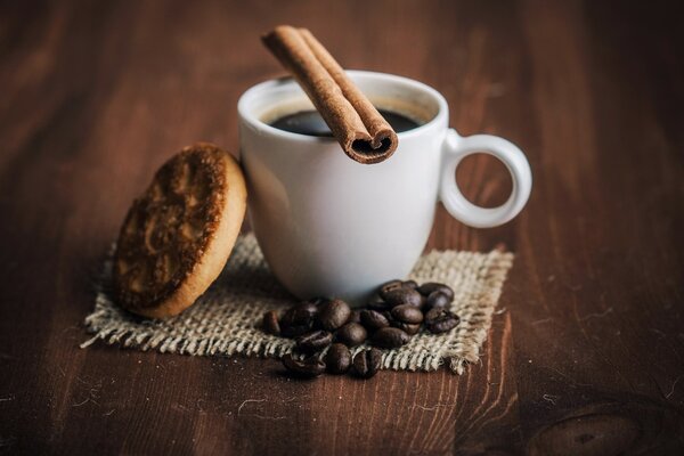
Can you tell how far the cinnamon stick is from the camera?
0.411 metres
how far away is the burlap mat from the camera in this shot
0.444 metres
camera to the pile of coffee beans distance pls
0.409 metres
Depth estimate for the coffee bean @ 303,366, please.
0.393 metres
Checking: how far is the white ceramic cup from my camera right now?
0.410 metres
